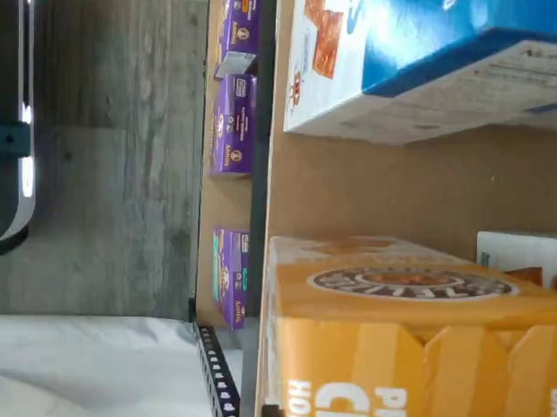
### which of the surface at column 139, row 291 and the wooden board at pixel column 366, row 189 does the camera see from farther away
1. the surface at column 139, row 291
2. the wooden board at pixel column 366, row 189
1

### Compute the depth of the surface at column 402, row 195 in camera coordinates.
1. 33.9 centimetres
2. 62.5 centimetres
1

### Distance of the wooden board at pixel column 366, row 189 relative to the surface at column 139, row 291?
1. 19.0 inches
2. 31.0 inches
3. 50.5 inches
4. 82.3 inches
2

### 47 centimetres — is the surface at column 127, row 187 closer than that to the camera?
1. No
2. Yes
1

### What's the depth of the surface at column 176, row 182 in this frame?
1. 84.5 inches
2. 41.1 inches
2

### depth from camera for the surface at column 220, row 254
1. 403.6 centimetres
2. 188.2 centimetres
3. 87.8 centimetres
3

